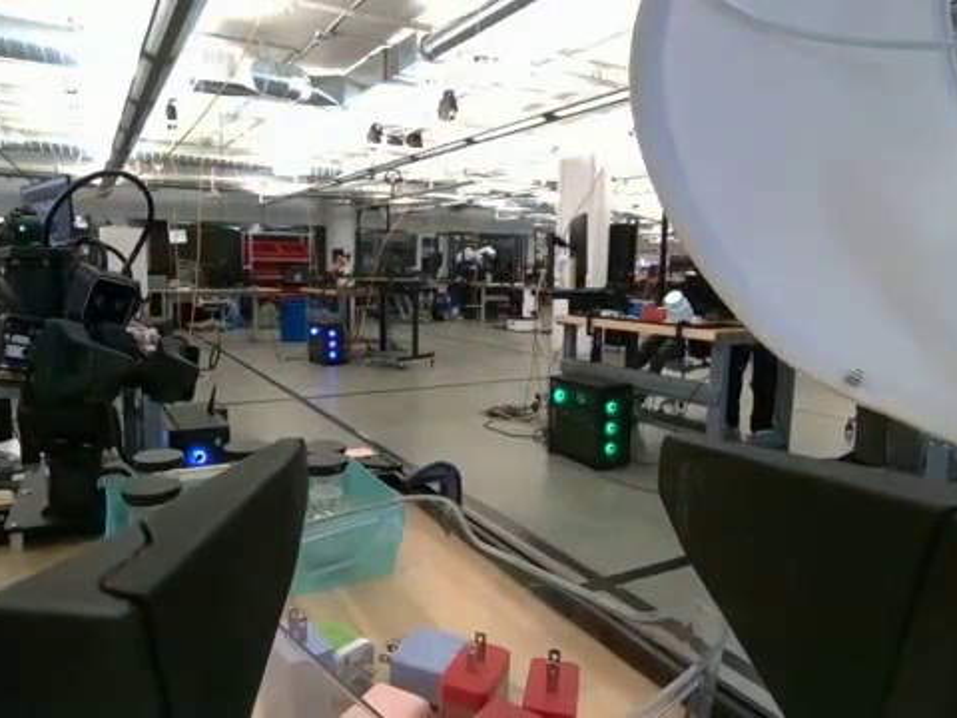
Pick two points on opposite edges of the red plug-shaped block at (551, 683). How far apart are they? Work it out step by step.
Physical span ≈ 2.8 cm
Opposite edges: (527, 681), (579, 687)
Span in pixels = √((579 - 527)² + (687 - 681)²) = 52 px
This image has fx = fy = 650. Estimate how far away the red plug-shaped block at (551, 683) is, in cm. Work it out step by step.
Depth = focal length × physical span / span in pixels = 650 × 2.8 / 52 = 35.0 cm
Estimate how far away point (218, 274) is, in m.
5.989
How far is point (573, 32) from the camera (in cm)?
493.4
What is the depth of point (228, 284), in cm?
604.0
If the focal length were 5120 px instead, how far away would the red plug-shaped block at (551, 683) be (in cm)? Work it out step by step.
Depth = focal length × physical span / span in pixels = 5120 × 2.8 / 52 = 275.7 cm
